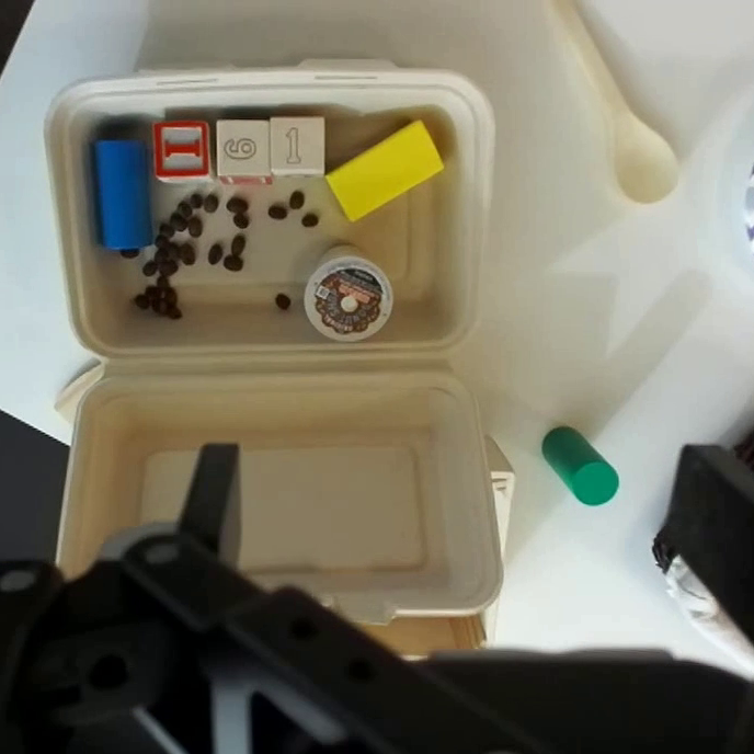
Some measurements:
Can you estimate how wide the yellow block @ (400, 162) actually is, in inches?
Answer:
1 inch
